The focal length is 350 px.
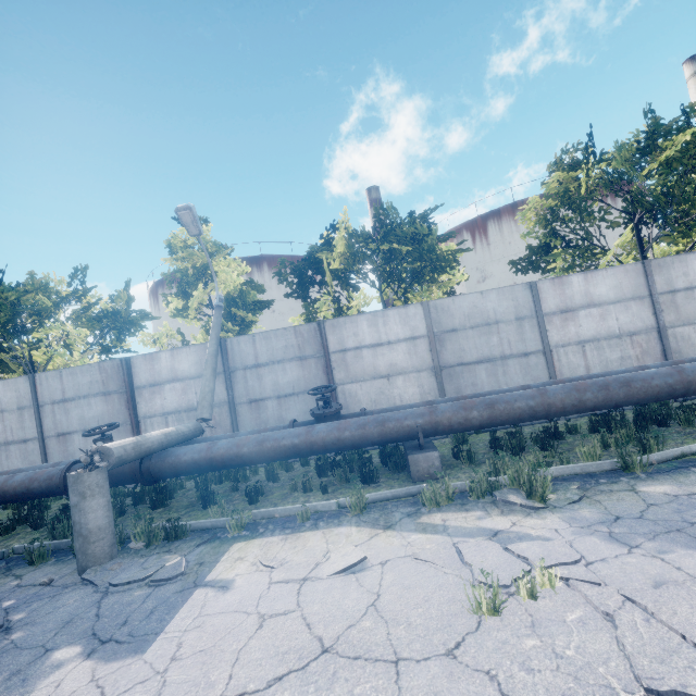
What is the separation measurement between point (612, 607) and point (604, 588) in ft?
0.74

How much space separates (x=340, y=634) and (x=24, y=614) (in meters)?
4.09

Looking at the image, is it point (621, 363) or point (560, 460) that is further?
point (621, 363)

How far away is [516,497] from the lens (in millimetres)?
4883

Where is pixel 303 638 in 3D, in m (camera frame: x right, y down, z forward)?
(-0.38, 2.53, 3.03)

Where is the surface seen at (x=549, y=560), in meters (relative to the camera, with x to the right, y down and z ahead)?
(2.00, 2.10, 3.45)

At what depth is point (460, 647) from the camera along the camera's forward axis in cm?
266

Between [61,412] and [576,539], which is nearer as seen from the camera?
[576,539]

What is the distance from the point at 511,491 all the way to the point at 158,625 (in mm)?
4692

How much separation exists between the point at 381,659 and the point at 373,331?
7501mm

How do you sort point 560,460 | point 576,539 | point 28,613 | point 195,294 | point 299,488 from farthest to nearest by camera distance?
point 195,294
point 299,488
point 560,460
point 28,613
point 576,539

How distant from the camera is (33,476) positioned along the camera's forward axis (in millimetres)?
7098

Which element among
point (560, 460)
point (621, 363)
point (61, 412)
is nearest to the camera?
point (560, 460)

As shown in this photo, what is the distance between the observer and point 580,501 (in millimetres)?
4598

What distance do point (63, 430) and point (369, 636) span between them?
11145 millimetres

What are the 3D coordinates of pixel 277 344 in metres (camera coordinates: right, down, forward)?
(-1.98, -0.11, 9.84)

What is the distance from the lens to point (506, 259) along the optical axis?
73.2 meters

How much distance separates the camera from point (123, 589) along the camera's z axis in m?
4.38

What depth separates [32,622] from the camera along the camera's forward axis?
13.1 feet

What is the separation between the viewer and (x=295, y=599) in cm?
359

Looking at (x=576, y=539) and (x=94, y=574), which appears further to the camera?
(x=94, y=574)

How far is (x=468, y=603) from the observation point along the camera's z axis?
311 cm

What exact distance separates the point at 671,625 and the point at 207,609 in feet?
13.3
